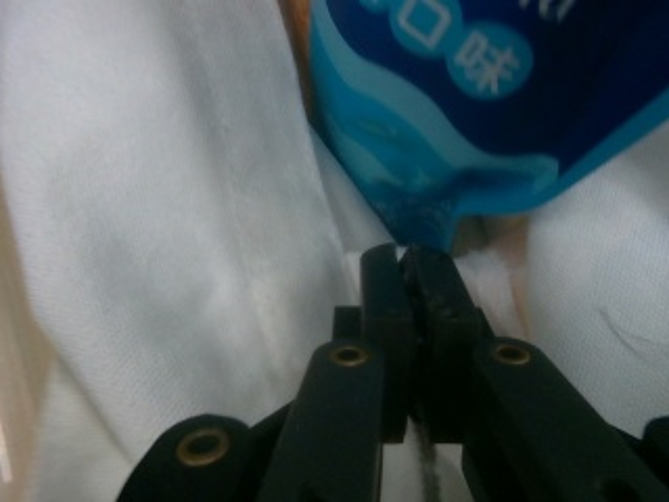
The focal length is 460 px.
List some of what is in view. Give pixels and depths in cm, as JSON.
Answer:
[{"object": "blue packet", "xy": [502, 93], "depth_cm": 9.7}]

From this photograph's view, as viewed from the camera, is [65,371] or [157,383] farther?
[65,371]

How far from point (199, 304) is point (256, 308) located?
0.048ft

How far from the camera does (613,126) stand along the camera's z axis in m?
0.088

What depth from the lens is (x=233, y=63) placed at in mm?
129

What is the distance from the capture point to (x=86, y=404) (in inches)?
5.29

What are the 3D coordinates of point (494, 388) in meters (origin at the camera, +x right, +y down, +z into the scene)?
(0.023, 0.019, 0.063)

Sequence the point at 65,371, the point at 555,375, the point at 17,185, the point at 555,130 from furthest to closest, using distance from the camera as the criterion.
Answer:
1. the point at 65,371
2. the point at 17,185
3. the point at 555,130
4. the point at 555,375

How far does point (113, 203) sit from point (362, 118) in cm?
7.0

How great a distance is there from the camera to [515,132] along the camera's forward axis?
0.334ft

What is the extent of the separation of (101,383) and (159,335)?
17mm

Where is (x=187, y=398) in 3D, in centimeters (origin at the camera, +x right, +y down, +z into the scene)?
(-3.6, 3.6, 11.3)

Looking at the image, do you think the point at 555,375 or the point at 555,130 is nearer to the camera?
the point at 555,375

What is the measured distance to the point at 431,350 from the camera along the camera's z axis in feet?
0.254

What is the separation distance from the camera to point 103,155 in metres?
0.122

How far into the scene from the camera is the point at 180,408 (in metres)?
0.112

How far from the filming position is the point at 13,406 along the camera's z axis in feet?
0.488

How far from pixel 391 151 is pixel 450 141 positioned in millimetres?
20
